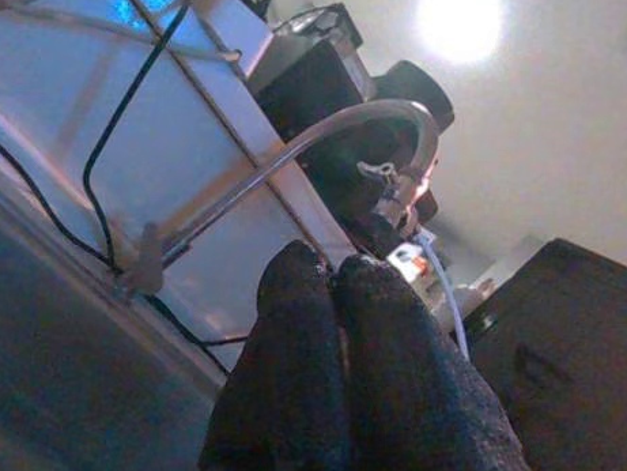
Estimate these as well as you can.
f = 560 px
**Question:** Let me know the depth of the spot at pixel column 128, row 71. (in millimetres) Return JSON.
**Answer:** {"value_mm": 508}

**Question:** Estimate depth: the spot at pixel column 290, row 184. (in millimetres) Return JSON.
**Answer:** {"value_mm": 605}

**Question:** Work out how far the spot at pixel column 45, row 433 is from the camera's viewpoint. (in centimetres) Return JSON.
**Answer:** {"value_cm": 48.6}

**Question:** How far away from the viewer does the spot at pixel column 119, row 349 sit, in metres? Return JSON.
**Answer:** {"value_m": 0.500}

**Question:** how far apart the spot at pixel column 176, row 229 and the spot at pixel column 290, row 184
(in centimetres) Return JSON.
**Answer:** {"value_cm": 13.4}

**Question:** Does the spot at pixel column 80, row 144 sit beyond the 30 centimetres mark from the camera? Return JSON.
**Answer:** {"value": true}

